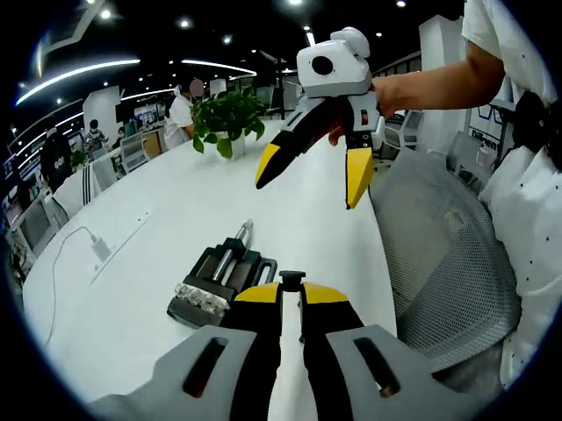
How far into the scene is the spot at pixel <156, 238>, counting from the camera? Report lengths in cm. 34.8 cm
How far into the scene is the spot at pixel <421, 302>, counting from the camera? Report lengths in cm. 18.5 cm
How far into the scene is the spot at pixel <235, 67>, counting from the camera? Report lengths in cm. 474.1 cm
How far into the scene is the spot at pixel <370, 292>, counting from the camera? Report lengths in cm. 23.5 cm
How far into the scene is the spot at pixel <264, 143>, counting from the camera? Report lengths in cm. 97.3 cm
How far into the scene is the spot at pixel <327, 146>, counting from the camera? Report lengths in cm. 88.1 cm
